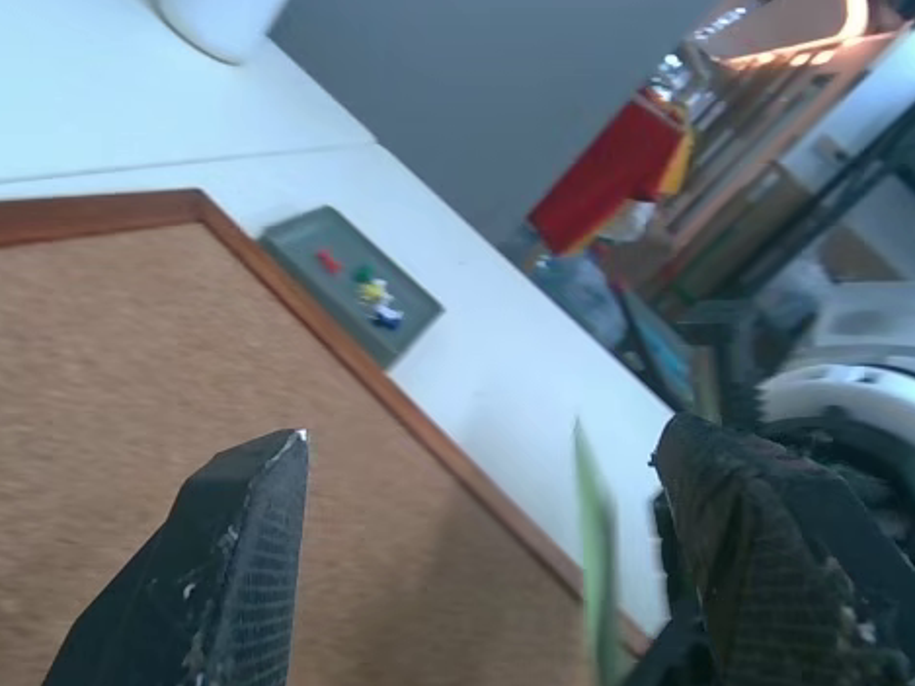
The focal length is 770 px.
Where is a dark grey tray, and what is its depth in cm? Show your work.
Position in the image: (295, 240)
Endpoints: (294, 219), (414, 339)
Size in pixels = √((414 - 294)² + (339 - 219)²) = 170 px
True size ≈ 8.8 cm
Depth = focal length · true size / size in pixels = 770 · 8.8 / 170 = 39.9 cm
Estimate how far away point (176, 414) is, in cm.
23.2
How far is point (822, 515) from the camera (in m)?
0.07
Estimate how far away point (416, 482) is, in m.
0.29
